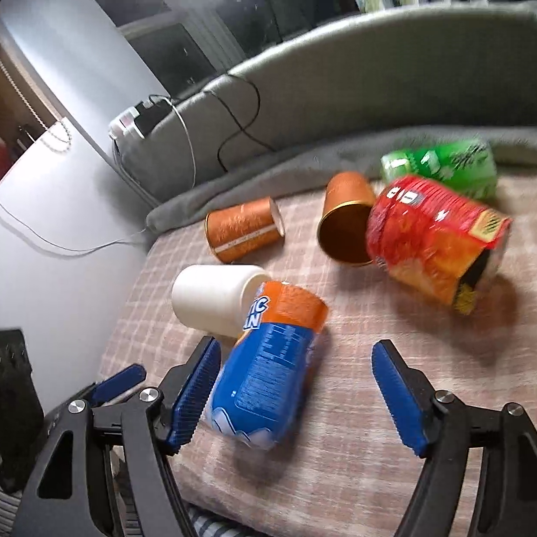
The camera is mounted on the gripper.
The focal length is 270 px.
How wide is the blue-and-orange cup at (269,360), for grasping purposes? 2.3 inches
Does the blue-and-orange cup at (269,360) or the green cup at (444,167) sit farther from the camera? The green cup
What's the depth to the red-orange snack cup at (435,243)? 5.8 inches
